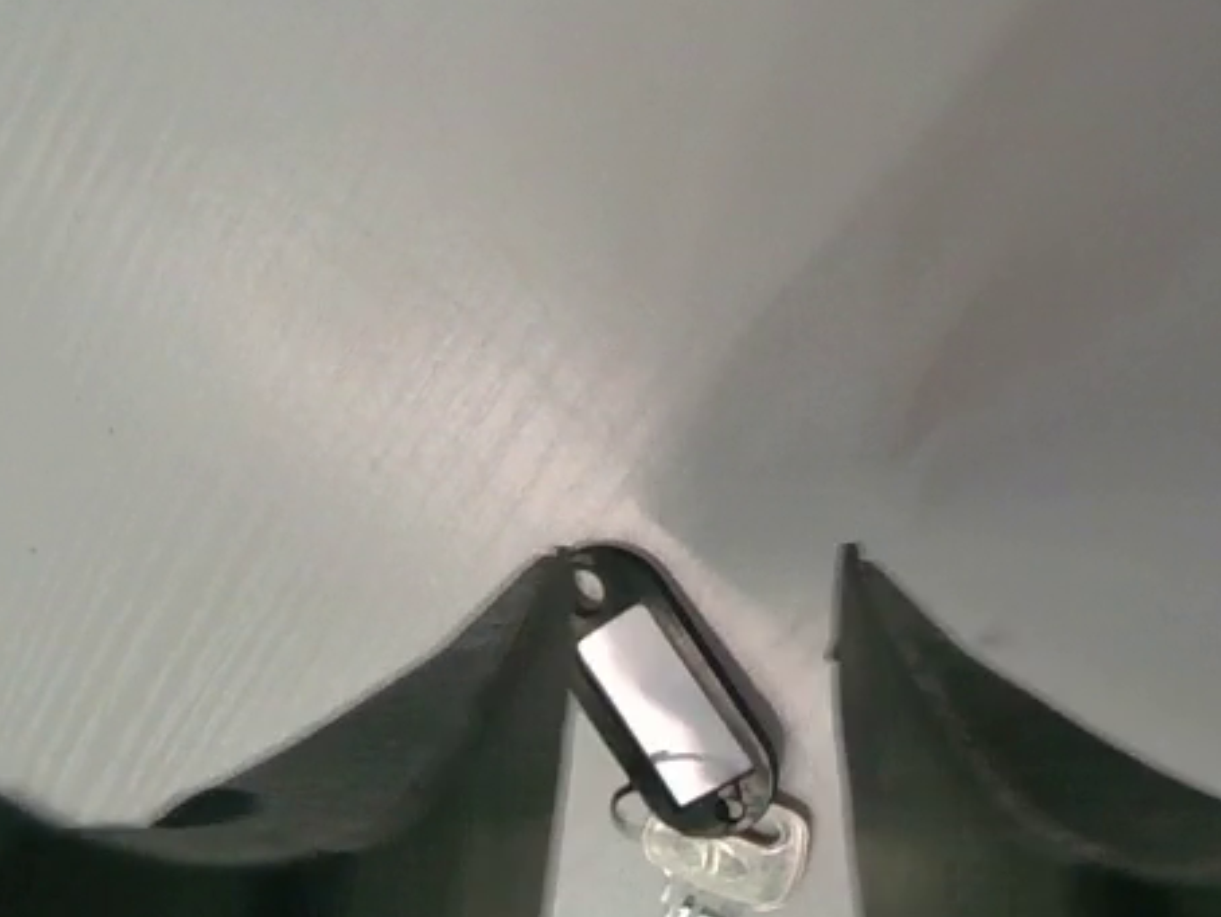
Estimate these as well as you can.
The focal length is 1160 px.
**Question:** The black key tag: how wide, in inches?
**Answer:** 0.9 in

**Question:** If you measured the black key tag with a tape, what would you get along its longest side, in inches?
**Answer:** 1.9 in

**Question:** Checking: how far is the black key tag from my camera right now, in inches?
**Answer:** 6.8 in

